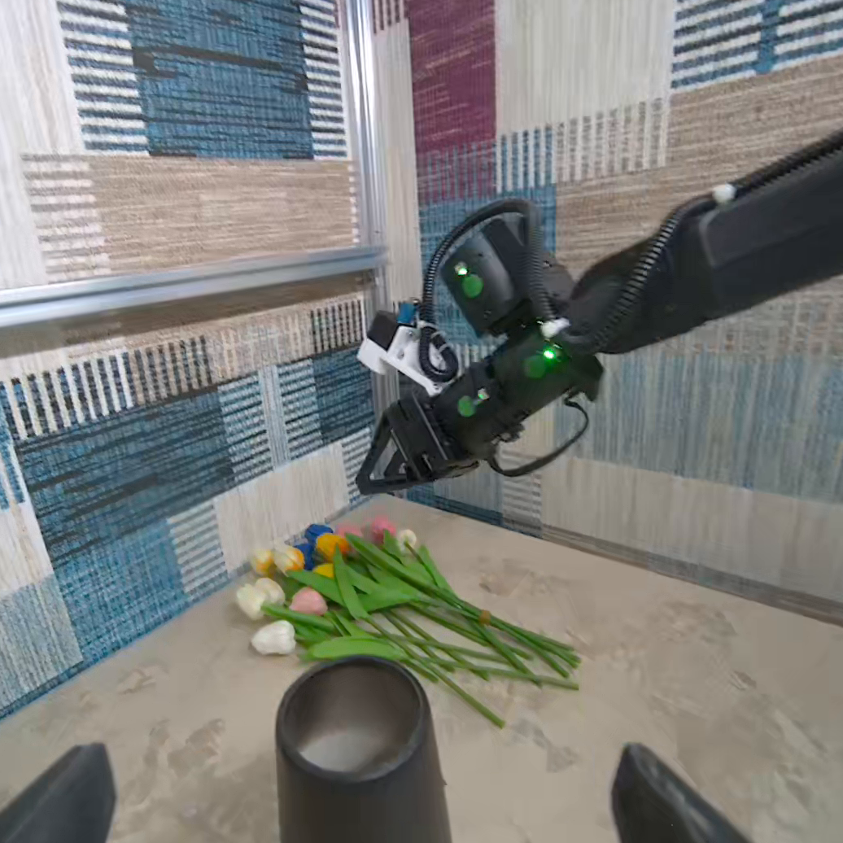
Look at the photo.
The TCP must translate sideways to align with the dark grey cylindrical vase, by 4 mm right.
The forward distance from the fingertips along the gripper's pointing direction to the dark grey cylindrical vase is 75 mm.
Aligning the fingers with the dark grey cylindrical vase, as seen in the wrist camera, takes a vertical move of 114 mm down.
